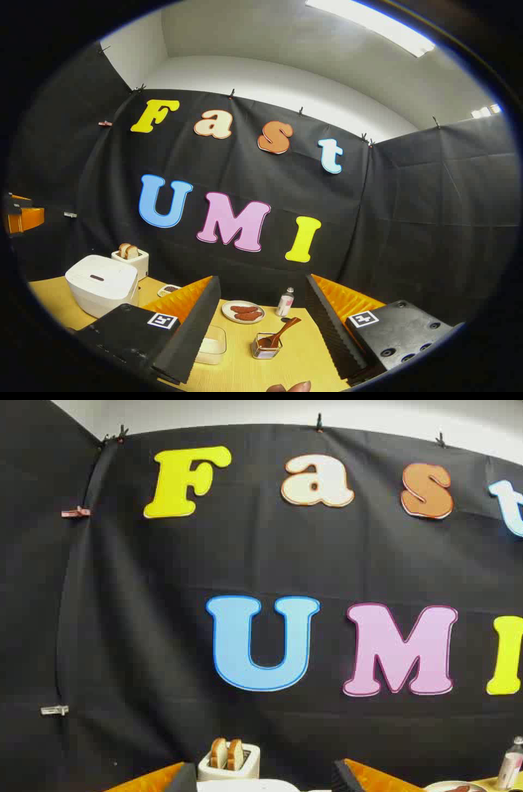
pixel 99,653 camera range (m) ... 0.90
pixel 402,408 z-depth (m) ... 1.07
distant one of the toaster located at 228,762, pixel 118,501 ... pixel 118,501
sensor-to-small bottle located at 512,763 distance (m) ... 0.54
Euclidean distance the small bottle located at 512,763 to the toaster located at 228,762 (m) ... 0.79
point-to-point distance pixel 352,496–pixel 412,619 (m) ... 0.48
d(pixel 478,562, pixel 118,501) (m) ... 1.22
